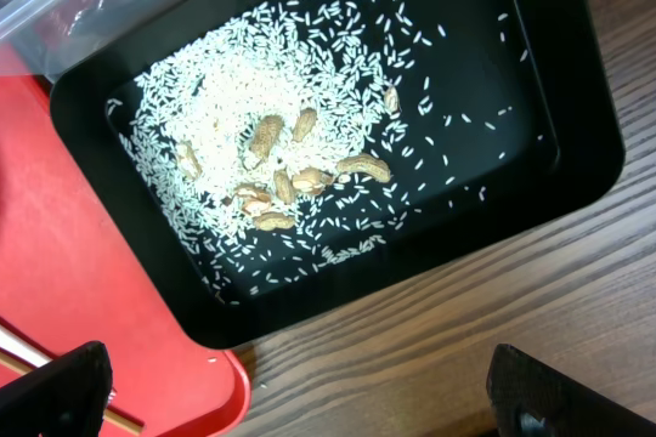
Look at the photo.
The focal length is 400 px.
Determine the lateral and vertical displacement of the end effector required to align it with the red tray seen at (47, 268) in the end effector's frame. 18.4 cm to the left; 8.1 cm down
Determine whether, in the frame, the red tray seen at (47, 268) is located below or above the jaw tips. above
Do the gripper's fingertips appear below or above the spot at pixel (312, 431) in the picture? above
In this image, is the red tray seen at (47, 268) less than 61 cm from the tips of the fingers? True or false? true
